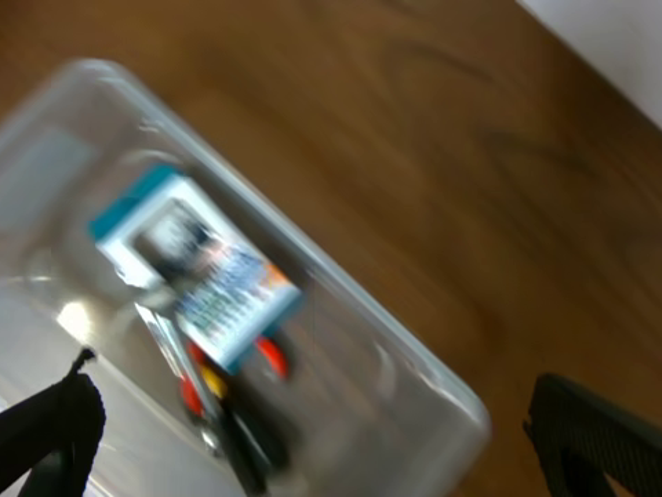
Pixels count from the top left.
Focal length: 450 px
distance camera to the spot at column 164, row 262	31.4 centimeters
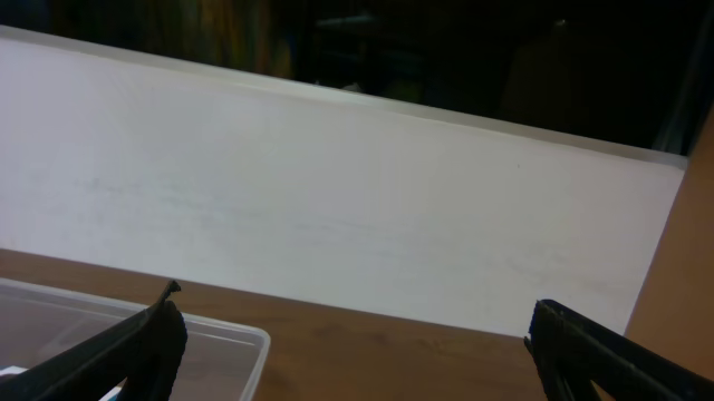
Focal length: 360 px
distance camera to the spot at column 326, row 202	61.6 centimeters
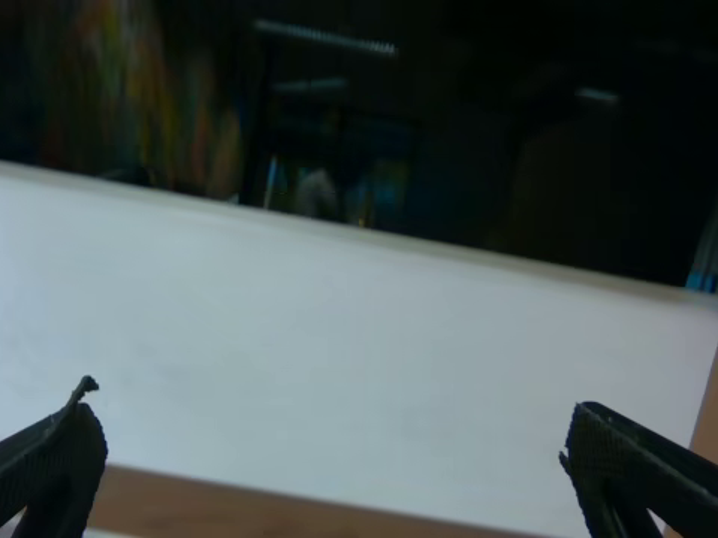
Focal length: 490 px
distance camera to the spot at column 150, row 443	64.3 centimeters
